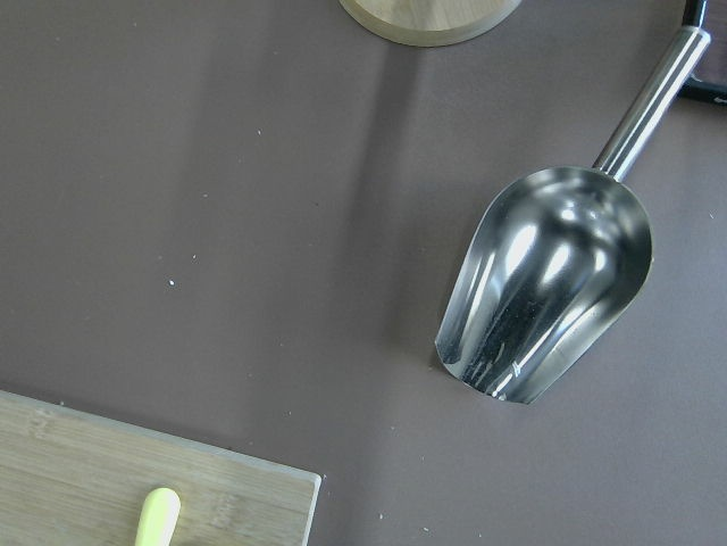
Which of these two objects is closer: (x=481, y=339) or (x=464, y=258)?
(x=481, y=339)

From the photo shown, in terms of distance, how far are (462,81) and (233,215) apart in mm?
180

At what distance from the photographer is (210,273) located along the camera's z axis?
1.168 feet

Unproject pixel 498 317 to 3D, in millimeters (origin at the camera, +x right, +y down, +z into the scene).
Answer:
(80, 28, 316)

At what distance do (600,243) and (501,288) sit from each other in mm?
62

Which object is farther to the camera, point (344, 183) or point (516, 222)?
point (344, 183)

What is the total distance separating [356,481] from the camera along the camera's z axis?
0.34m

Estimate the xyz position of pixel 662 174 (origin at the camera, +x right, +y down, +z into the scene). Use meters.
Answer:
(0.192, -0.062, 0.337)

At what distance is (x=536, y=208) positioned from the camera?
1.020 ft

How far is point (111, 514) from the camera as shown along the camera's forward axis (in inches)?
12.98

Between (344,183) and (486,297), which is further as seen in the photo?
(344,183)

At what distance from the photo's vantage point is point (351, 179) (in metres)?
0.35

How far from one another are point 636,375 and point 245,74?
0.33m

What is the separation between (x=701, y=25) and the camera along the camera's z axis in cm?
33.8

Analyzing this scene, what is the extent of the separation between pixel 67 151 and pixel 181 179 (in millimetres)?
87

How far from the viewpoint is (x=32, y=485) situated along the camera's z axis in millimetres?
335

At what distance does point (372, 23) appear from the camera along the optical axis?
1.172 ft

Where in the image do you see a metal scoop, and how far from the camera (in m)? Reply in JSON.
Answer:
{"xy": [551, 286], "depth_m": 0.312}
